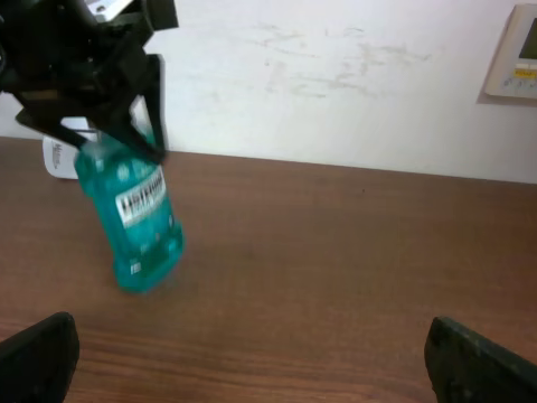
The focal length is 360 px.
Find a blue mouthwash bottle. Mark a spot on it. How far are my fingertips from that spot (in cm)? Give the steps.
Where the fingertips would meet: pixel (249, 333), depth ≈ 9.5 cm
Blue mouthwash bottle: pixel (121, 179), depth ≈ 26.5 cm
Forward = object depth - fingertip depth = 26.5 - 9.5 = 17.0 cm
Right of the fingertips ≈ -9.4 cm
Down from the fingertips ≈ -5.0 cm
Straight-line distance = √(forward² + right² + down²) = √(17.0² + (-9.4)² + (-5.0)²) = 20.1 cm
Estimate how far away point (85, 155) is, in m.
0.264
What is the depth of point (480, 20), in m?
0.519
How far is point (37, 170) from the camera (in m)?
0.535
